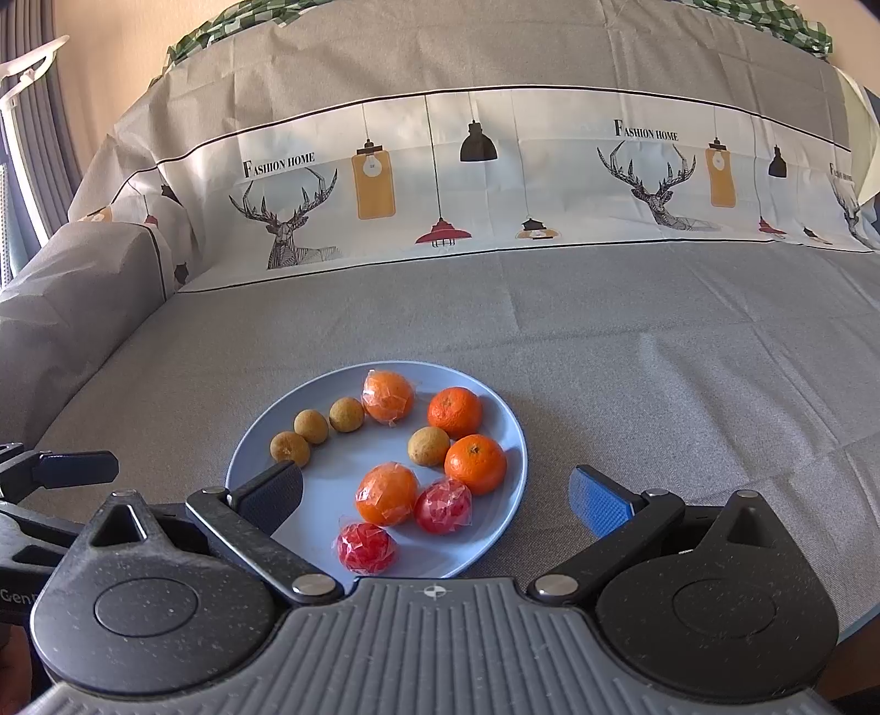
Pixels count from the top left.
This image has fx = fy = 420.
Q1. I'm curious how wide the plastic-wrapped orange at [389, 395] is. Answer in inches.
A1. I'd say 1.5in.

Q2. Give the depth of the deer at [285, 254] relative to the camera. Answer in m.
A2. Roughly 0.598m.

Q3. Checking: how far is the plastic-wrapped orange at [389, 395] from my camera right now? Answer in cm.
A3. 29.0cm.

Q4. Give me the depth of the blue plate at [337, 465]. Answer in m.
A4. I'd estimate 0.281m.

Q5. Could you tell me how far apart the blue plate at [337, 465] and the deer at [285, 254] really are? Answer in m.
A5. Somewhere around 0.433m.

